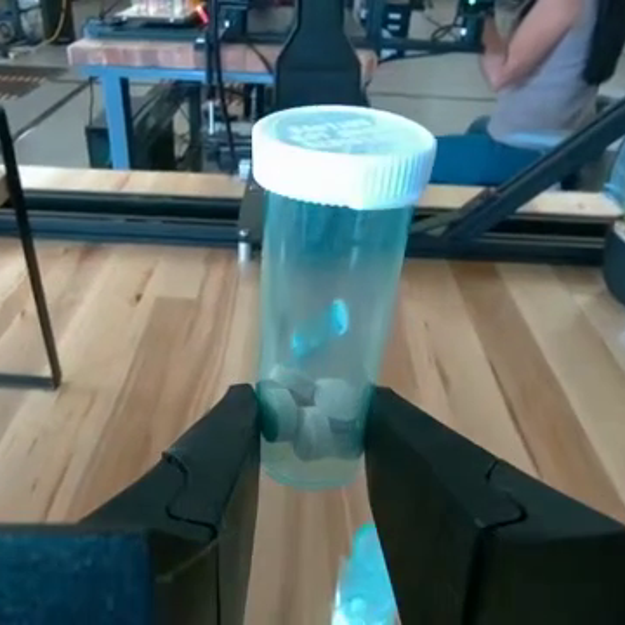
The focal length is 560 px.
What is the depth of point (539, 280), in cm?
49.4
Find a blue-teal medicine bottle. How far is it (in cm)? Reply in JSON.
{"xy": [341, 162], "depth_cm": 7.2}
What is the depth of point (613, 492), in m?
0.307
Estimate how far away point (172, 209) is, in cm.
56.2
